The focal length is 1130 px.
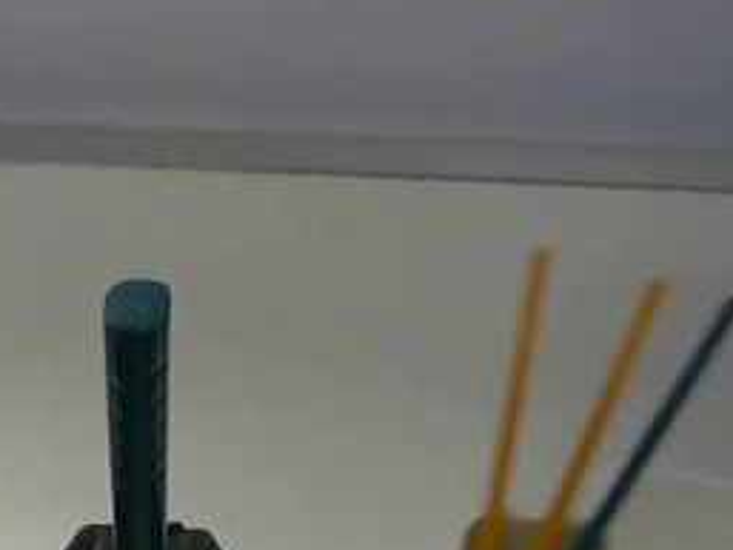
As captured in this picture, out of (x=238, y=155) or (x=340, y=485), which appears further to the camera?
(x=238, y=155)

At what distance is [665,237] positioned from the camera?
1.801ft

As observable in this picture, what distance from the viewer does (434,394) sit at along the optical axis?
50.4 centimetres

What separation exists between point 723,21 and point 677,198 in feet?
0.266

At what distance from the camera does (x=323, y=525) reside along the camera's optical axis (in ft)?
1.545

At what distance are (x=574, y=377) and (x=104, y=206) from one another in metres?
0.236

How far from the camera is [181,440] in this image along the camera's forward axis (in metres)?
0.489

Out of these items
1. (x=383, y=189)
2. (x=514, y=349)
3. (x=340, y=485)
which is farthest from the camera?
(x=383, y=189)

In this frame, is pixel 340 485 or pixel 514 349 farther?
pixel 514 349

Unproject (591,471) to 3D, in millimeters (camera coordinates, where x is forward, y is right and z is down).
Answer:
(487, 92, 83)

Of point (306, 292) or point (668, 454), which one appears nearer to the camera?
point (668, 454)

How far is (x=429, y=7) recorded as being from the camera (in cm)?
52.2

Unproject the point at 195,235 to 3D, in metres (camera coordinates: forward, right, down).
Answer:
(0.545, -0.083, -0.019)

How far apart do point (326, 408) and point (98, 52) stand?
21.0 centimetres

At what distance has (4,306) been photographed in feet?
1.716

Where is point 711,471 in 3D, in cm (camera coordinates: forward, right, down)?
(48.9, 13.9, 8.2)

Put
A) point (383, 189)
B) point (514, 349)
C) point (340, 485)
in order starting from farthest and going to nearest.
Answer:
point (383, 189) > point (514, 349) > point (340, 485)

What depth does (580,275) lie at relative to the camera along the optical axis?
538 millimetres

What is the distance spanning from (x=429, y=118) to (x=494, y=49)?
2.04 inches

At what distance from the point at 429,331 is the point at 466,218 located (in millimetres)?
64

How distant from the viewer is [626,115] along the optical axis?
22.51 inches

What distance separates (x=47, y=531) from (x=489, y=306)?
0.728ft

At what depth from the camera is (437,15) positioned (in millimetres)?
525
